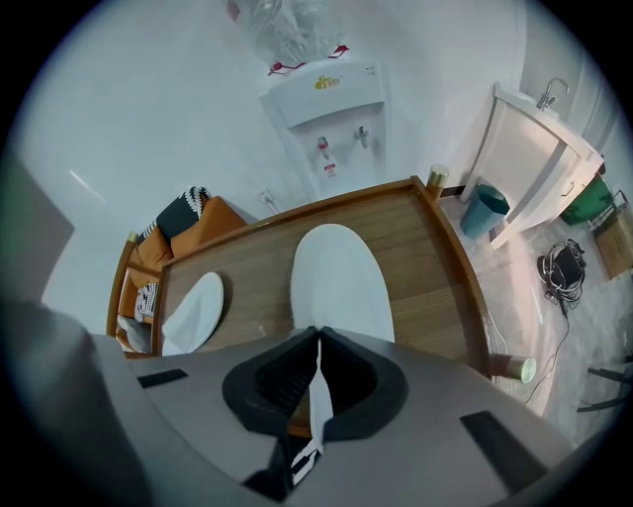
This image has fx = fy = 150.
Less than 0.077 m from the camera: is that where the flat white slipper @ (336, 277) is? nope
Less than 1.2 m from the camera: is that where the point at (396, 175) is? yep
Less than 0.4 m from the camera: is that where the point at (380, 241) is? yep
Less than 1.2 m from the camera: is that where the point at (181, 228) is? yep
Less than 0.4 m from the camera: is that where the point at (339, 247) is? yep
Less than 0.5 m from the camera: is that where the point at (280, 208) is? nope
